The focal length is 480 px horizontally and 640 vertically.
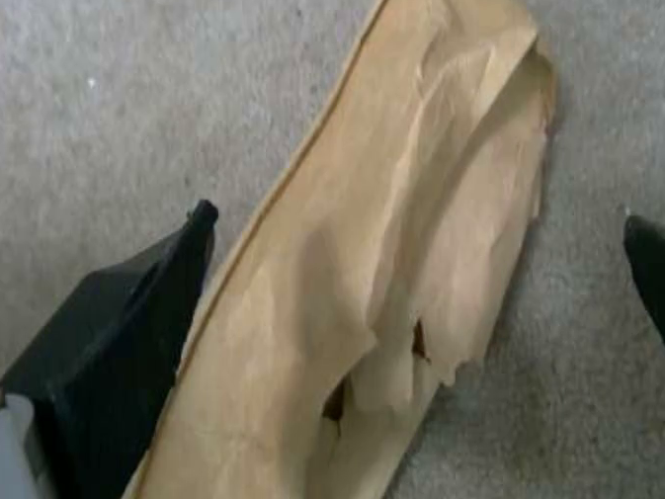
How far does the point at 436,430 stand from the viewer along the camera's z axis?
0.162 m

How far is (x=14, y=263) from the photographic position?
22.9cm

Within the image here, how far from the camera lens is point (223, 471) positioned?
135 millimetres

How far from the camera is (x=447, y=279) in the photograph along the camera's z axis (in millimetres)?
135

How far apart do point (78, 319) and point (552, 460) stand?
13.8cm

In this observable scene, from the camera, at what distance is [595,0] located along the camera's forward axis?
0.186 metres

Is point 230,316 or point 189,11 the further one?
point 189,11

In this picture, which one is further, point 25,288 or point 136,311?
point 25,288

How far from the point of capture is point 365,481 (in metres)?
0.138

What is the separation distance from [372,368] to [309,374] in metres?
0.017

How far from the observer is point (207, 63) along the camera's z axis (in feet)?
0.751

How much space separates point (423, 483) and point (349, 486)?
0.113 ft

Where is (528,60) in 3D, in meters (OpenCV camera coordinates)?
(0.059, -0.043, 0.140)

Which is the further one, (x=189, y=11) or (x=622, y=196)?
(x=189, y=11)

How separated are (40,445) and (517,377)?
5.36 inches

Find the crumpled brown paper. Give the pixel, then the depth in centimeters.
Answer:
(375,278), 12.7 centimeters

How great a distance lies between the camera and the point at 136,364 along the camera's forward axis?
9.1 cm

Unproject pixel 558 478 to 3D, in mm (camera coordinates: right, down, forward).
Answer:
(73, 56, 149)
